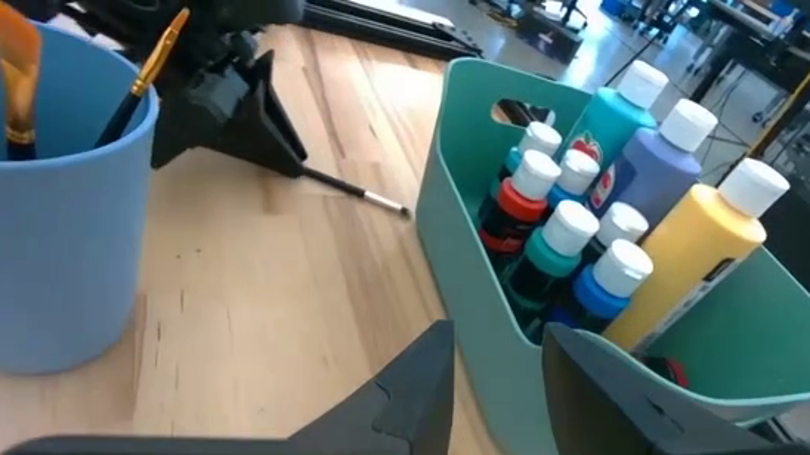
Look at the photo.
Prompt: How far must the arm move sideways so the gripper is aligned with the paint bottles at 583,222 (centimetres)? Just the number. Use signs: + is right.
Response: 5.9

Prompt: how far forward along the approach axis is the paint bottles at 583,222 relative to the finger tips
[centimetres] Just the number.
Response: 17.0

